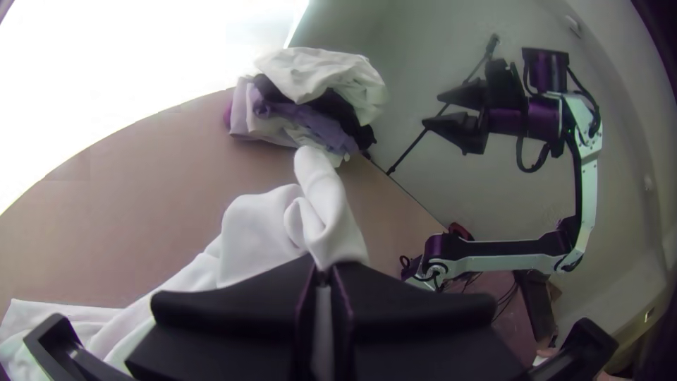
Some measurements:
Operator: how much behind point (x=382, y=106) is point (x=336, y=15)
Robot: ~20.4 inches
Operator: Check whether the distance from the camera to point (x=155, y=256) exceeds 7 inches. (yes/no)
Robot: yes
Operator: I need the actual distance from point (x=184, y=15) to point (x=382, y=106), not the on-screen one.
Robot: ~23.0 inches
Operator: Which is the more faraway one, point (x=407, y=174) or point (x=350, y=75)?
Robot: point (x=407, y=174)
